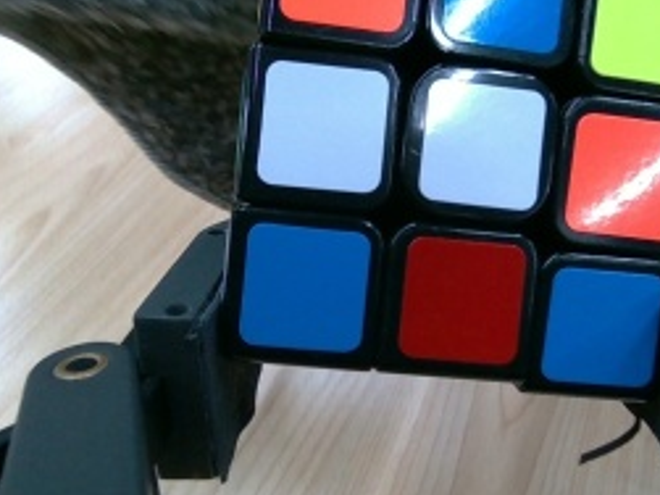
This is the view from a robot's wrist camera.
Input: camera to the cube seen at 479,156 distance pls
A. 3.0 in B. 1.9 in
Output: A
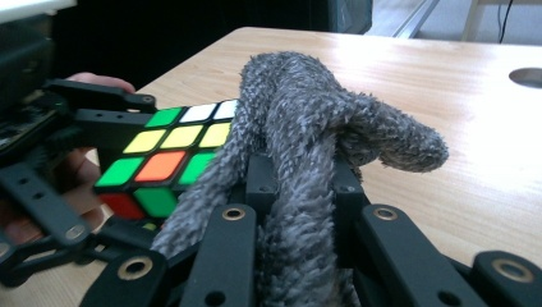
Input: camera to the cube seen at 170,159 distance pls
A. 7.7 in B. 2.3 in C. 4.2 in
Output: C
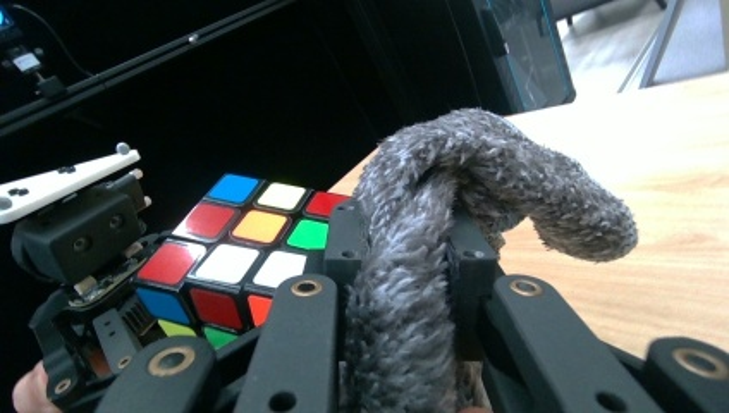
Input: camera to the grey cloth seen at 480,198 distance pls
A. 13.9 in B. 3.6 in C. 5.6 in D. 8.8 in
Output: B
